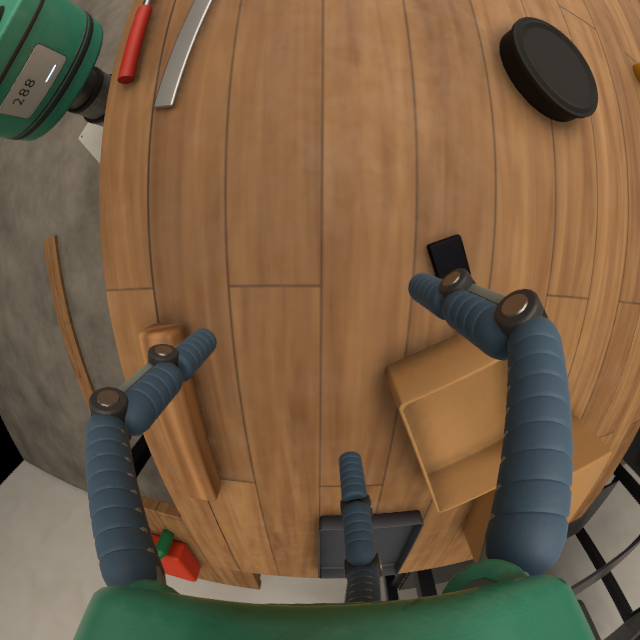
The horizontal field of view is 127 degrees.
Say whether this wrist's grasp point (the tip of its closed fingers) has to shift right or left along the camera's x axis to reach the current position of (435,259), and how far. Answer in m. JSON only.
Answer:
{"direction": "right", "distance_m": 0.142}

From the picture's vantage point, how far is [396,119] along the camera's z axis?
29.4cm

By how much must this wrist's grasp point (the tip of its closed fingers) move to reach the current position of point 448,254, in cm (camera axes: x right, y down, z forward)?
(16.0, -11.3, 17.1)

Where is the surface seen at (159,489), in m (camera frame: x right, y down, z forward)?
(-1.230, 1.299, 1.708)

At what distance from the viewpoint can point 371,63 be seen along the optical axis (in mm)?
268

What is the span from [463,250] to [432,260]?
4.6 cm

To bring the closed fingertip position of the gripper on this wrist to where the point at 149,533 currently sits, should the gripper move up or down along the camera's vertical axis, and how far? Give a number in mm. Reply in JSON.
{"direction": "down", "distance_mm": 23}

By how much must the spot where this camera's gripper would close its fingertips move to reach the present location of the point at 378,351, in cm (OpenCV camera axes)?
(7.8, 1.3, 22.6)

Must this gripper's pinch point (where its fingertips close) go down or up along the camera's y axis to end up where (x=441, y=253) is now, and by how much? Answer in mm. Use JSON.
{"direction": "up", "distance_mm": 114}

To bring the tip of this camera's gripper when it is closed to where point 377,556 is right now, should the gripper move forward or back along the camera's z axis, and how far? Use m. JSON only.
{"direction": "back", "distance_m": 0.054}

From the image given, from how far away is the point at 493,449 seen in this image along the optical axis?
42.6 cm

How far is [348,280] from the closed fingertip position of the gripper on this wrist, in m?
0.214

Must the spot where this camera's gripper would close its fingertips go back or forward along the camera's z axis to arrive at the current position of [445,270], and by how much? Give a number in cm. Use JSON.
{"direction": "forward", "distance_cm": 17.7}

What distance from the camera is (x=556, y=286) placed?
35.4cm

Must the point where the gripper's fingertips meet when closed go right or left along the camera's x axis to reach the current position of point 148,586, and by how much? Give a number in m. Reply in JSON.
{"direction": "left", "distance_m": 0.037}

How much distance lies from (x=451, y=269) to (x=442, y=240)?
0.129ft

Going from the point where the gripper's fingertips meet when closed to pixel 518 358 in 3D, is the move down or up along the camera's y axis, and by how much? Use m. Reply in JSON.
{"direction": "up", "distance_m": 0.021}

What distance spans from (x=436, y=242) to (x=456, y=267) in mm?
43

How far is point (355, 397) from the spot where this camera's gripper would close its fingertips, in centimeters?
26.7

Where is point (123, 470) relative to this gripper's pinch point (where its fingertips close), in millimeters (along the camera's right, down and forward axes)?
(-57, 11, -106)
